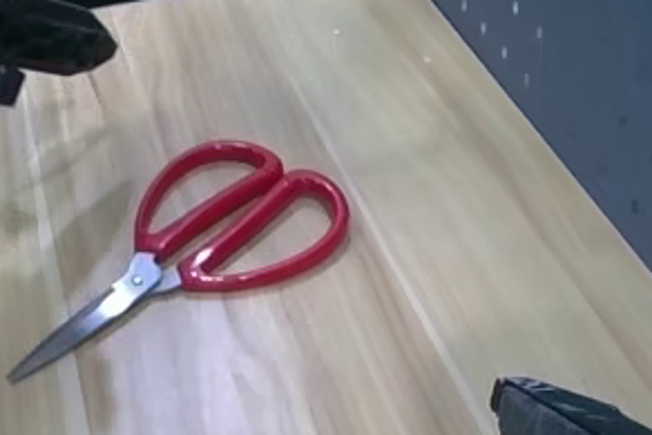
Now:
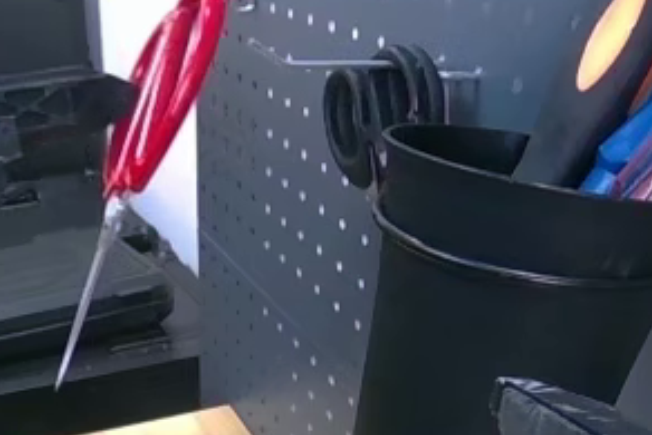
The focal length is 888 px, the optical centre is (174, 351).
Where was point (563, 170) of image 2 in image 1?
out of view
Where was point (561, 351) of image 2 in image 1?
out of view
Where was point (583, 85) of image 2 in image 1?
out of view
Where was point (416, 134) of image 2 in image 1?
out of view
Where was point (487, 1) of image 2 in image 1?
out of view
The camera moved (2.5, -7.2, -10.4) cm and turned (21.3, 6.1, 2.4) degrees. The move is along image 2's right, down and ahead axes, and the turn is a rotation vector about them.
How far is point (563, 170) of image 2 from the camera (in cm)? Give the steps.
Same point in image 1: out of view, so can't triangulate
Estimated depth ≈ 24.3 cm
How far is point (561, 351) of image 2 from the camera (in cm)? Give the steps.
Same point in image 1: out of view, so can't triangulate
Estimated depth ≈ 20.7 cm
